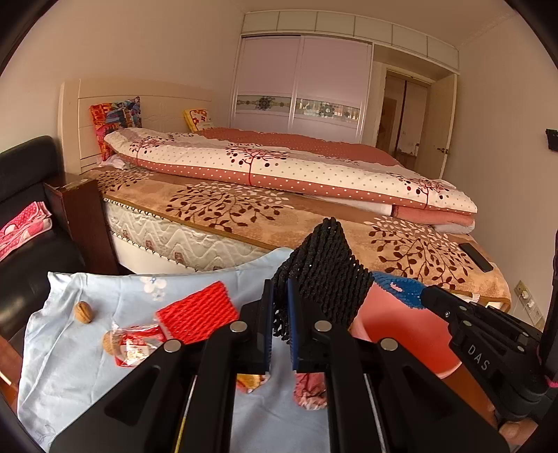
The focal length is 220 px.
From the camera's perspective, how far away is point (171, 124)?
5.008 ft

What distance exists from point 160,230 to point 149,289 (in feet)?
1.287

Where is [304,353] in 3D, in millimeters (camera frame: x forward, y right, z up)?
(70, 9, -46)

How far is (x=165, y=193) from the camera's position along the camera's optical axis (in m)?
0.657

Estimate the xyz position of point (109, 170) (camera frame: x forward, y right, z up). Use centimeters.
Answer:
(86.0, -92.6, 32.3)

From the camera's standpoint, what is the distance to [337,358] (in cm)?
6.1

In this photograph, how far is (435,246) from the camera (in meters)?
0.518

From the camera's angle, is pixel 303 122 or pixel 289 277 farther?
pixel 303 122

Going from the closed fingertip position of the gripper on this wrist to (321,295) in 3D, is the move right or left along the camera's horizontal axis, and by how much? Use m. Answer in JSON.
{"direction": "right", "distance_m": 0.030}

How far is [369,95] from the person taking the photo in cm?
226.5

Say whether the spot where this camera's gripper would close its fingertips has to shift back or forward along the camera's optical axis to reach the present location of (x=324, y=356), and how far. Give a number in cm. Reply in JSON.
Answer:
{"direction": "back", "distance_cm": 6.1}

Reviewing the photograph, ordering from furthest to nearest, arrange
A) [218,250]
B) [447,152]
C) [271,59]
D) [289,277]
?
[271,59] → [447,152] → [218,250] → [289,277]

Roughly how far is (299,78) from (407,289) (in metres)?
2.838

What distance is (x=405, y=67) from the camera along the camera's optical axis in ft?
6.838

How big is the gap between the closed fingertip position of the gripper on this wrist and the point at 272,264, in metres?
0.270

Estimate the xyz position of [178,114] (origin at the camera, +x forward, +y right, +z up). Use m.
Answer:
(1.578, -0.919, 1.040)

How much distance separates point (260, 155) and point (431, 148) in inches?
110.88

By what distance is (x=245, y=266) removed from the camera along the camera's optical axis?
396 mm

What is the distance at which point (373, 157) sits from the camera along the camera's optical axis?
4.330ft

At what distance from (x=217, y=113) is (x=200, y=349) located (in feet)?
8.985

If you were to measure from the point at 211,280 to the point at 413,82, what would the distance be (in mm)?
3893

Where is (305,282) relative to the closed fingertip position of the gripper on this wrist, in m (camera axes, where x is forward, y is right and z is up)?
(0.011, 0.017, -0.001)

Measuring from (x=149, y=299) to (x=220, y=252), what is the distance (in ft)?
1.020

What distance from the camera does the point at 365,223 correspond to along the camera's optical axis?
1.953 feet

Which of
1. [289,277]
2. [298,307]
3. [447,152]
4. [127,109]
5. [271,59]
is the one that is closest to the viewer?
[298,307]

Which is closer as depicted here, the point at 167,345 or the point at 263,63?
the point at 167,345

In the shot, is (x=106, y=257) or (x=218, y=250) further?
(x=106, y=257)
